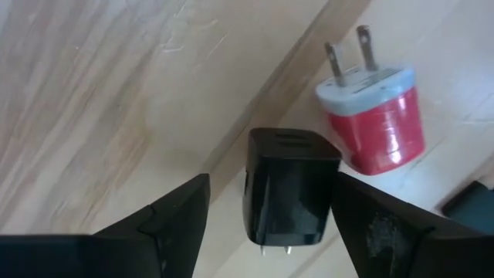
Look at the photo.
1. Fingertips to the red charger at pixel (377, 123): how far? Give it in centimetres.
~5 centimetres
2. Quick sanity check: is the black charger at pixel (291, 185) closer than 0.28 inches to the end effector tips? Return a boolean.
False
